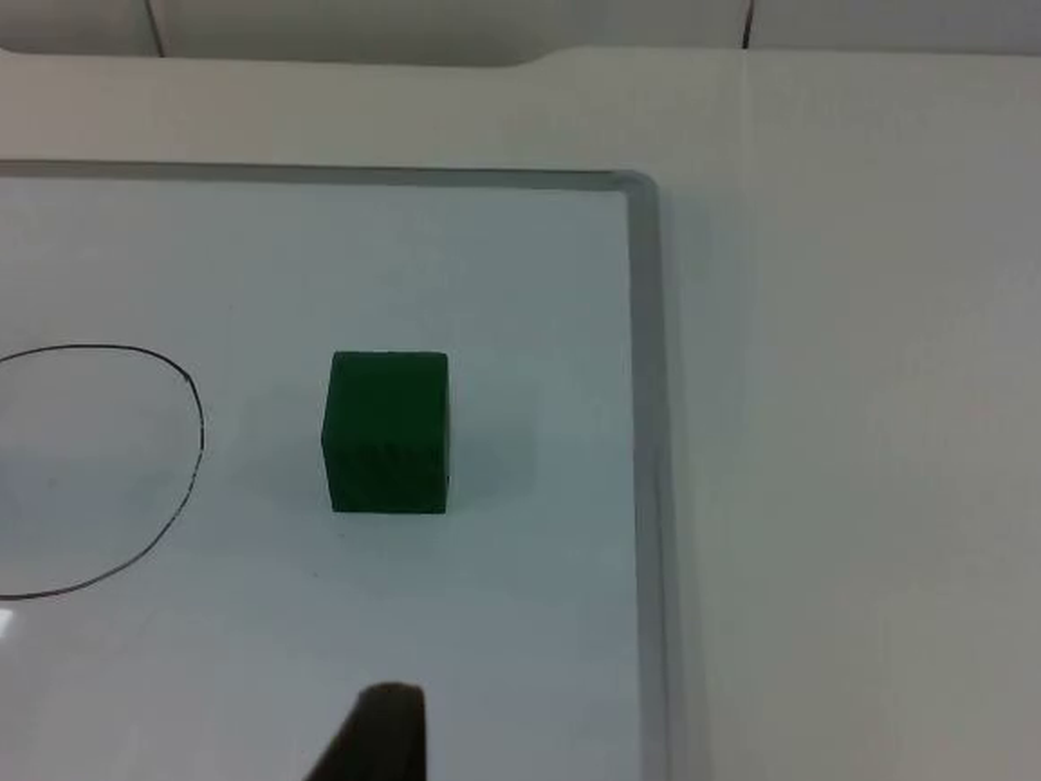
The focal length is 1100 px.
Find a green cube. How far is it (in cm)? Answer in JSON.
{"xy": [388, 397], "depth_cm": 44.6}
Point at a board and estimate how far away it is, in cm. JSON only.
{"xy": [195, 677], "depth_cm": 42.7}
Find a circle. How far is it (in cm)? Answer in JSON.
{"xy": [51, 473], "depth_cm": 49.5}
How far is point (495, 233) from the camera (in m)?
0.593
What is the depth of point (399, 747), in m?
0.100
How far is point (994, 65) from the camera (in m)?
0.684
